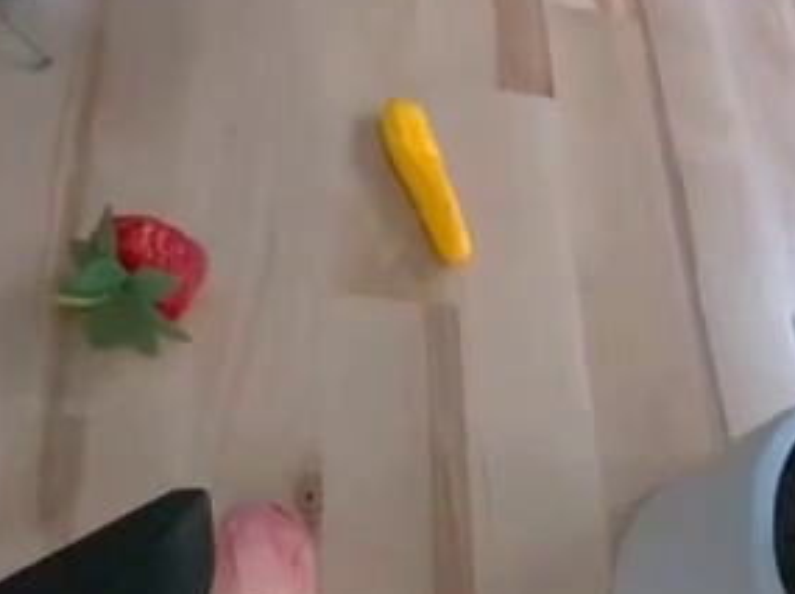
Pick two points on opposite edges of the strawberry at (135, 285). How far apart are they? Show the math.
True span ≈ 3.0 cm
Endpoints: (75, 266), (189, 302)
Span in pixels = √((189 − 75)² + (302 − 266)²) = 120 px
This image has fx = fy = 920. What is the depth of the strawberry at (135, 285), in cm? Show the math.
Depth = focal length × true span ÷ span in pixels = 920 × 3.0 ÷ 120 = 23.0 cm
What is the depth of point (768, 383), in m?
0.32
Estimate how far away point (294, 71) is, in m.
0.32
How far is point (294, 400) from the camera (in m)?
0.27
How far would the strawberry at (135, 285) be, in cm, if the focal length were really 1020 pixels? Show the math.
Depth = focal length × true span ÷ span in pixels = 1020 × 3.0 ÷ 120 = 25.5 cm
